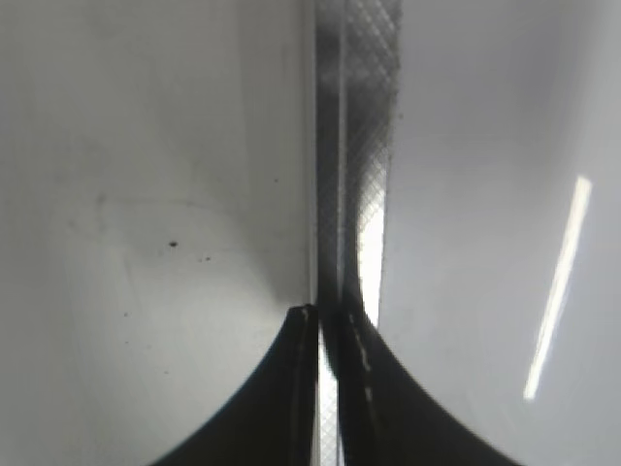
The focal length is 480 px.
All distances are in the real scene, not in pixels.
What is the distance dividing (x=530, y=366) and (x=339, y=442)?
0.061 metres

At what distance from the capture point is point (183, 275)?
0.117 m

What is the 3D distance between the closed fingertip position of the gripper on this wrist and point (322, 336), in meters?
0.008

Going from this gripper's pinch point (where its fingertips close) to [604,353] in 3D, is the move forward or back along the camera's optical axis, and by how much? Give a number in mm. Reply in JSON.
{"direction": "forward", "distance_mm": 22}

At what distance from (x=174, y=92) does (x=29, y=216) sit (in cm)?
4.4

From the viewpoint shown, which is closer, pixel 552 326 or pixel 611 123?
pixel 611 123

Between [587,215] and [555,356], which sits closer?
[587,215]

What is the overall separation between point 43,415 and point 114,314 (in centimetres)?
4.3

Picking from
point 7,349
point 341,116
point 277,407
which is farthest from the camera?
point 7,349

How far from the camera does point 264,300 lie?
122mm

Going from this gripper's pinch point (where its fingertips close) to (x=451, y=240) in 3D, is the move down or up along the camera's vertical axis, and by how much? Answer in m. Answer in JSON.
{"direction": "up", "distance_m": 0.030}

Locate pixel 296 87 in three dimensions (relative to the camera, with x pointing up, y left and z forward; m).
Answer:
(0.027, 0.003, 0.098)

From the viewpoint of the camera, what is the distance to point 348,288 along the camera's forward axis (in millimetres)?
120

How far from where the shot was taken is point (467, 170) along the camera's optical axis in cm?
10.9

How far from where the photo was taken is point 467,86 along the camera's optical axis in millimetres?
100

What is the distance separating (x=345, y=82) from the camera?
0.321 ft

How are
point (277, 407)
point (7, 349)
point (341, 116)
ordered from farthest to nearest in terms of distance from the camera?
point (7, 349) → point (341, 116) → point (277, 407)

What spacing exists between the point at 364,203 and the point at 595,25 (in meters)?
0.059

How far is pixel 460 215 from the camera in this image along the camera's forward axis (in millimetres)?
114

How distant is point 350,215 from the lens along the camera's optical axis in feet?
0.366

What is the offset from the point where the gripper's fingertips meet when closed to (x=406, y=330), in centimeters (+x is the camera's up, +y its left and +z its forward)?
(0.5, -2.3, 1.0)

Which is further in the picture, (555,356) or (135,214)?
(555,356)

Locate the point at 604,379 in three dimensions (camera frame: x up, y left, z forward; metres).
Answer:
(-0.050, -0.090, 0.147)

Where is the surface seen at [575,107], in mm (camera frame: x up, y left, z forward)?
(24, -58, 105)

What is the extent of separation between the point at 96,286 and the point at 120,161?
3.4 centimetres

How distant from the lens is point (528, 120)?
10.5cm

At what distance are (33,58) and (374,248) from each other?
82mm
